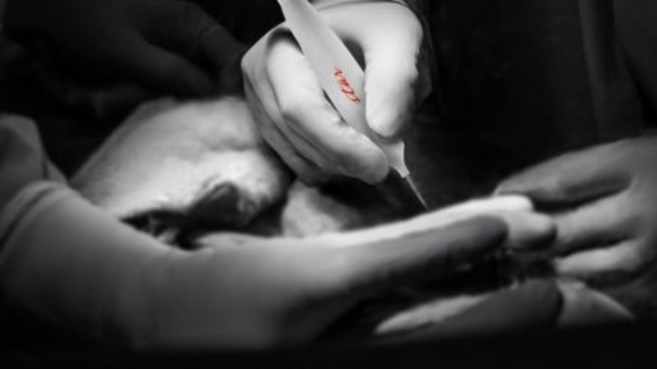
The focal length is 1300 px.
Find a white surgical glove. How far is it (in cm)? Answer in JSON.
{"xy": [306, 101], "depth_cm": 76.5}
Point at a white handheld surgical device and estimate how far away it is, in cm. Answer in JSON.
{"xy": [338, 74], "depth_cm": 77.4}
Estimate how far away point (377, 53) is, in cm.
80.0
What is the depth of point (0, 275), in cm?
66.6
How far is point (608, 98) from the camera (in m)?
0.791
